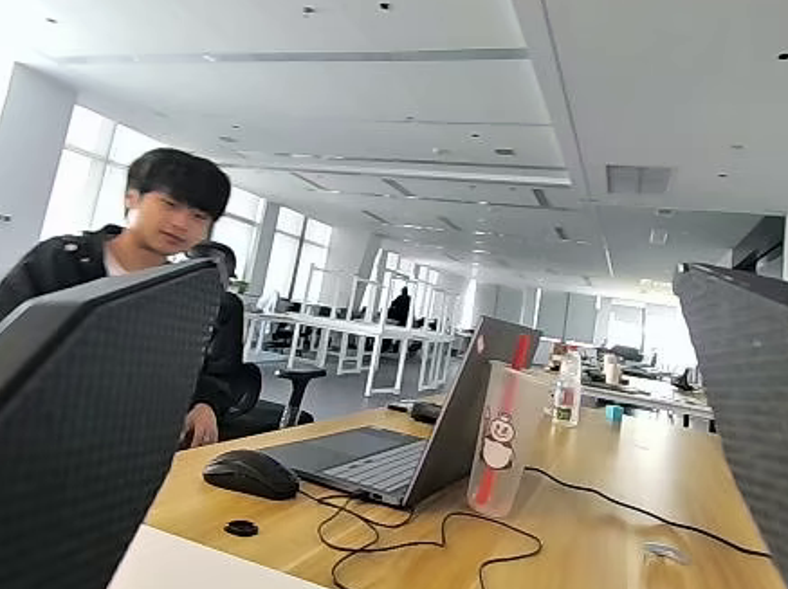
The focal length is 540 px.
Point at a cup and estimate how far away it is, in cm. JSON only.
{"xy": [516, 395], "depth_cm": 63.7}
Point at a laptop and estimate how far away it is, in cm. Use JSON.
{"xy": [386, 467], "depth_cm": 72.8}
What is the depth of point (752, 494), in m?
0.074
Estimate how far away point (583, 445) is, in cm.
110.0
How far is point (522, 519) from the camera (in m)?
0.635
